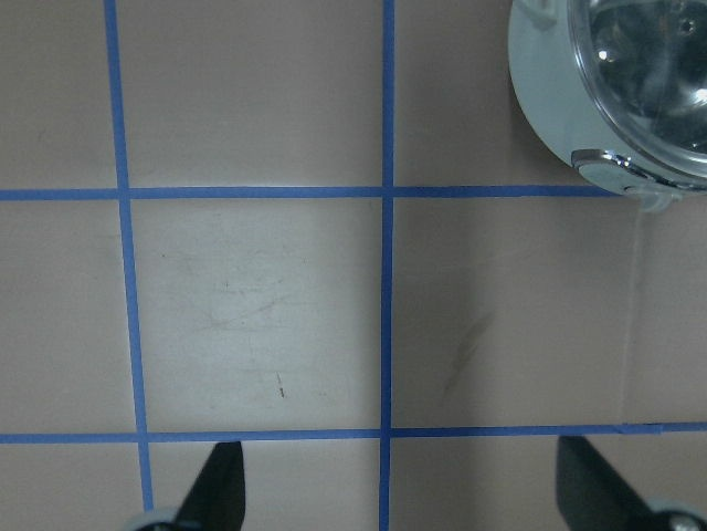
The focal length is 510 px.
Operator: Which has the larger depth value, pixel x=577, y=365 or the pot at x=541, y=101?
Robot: Pixel x=577, y=365.
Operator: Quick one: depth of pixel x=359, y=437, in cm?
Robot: 50.8 cm.
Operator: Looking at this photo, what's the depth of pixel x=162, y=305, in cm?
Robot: 48.0 cm.
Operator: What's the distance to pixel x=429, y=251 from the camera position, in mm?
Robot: 478 mm.
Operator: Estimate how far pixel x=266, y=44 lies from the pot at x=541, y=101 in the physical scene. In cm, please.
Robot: 23.4 cm.
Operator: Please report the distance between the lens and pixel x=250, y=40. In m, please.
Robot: 0.441 m.
